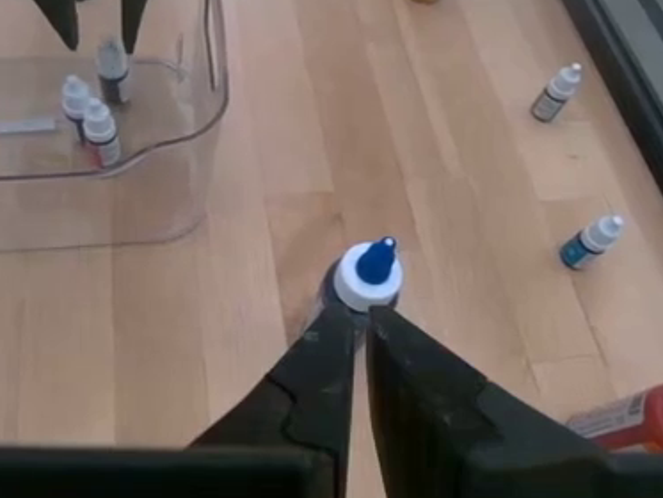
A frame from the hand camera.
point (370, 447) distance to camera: 29.1 centimetres
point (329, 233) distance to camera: 34.9 centimetres
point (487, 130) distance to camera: 41.6 centimetres
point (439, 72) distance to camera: 43.6 centimetres
